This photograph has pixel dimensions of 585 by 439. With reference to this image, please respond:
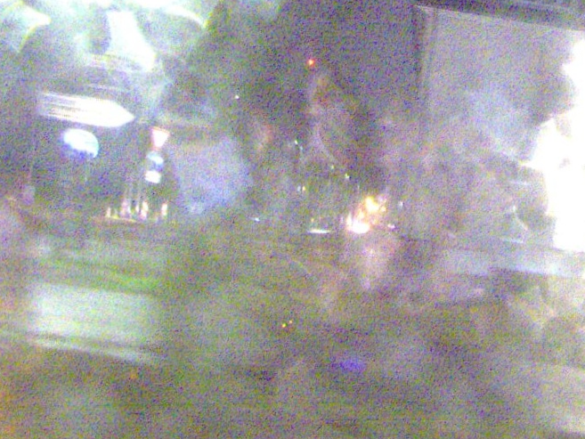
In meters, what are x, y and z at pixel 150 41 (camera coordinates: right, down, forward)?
(-2.66, -3.40, 18.97)

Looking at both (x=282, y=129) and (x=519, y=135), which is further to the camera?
(x=519, y=135)

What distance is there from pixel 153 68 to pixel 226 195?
1054 centimetres

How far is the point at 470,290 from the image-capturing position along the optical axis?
18431mm

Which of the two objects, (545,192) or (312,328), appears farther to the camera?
(545,192)

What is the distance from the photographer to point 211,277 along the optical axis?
624cm

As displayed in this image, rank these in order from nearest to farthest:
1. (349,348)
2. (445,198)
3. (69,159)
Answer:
(349,348) → (69,159) → (445,198)

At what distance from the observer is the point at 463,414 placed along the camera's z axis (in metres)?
41.4

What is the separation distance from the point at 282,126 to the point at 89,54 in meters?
3.93

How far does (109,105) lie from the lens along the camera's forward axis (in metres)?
19.1

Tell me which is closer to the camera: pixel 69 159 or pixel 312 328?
pixel 312 328

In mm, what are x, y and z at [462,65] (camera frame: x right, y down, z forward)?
(8063, -7146, 41761)

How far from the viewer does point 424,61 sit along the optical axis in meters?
42.0

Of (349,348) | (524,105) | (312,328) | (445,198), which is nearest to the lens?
(349,348)

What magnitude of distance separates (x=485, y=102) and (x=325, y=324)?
31.0m

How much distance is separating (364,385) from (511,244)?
113ft

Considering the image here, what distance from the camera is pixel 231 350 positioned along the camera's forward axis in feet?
32.1

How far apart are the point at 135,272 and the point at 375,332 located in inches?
233

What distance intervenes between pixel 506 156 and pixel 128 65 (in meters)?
26.0

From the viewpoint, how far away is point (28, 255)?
8952 millimetres

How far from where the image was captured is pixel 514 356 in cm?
1100

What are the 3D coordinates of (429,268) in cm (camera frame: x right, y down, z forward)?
(293, 102, 1895)

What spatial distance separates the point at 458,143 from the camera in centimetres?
4175
